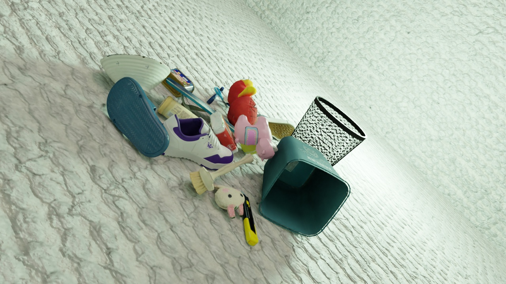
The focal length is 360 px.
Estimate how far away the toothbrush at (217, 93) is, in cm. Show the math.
Edge pixels: (223, 87), (207, 103)
True span across the line of sight ≈ 8.5 cm
Apparent span = √((223 - 207)² + (103 - 87)²) = 23 px
Depth = focal length × true span / apparent span = 360 × 8.5 / 23 = 133.0 cm
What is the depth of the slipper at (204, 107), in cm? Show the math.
Edge pixels: (166, 79), (234, 128)
True span across the line of sight ≈ 25.2 cm
Apparent span = √((234 - 166)² + (128 - 79)²) = 84 px
Depth = focal length × true span / apparent span = 360 × 25.2 / 84 = 108.0 cm
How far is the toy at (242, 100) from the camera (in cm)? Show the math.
Edge pixels: (248, 79), (250, 123)
True span across the line of sight ≈ 15.3 cm
Apparent span = √((250 - 248)² + (123 - 79)²) = 44 px
Depth = focal length × true span / apparent span = 360 × 15.3 / 44 = 125.2 cm
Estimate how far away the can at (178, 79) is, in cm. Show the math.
Edge pixels: (170, 69), (193, 91)
True span across the line of sight ≈ 9.9 cm
Apparent span = √((193 - 170)² + (91 - 69)²) = 32 px
Depth = focal length × true span / apparent span = 360 × 9.9 / 32 = 111.4 cm
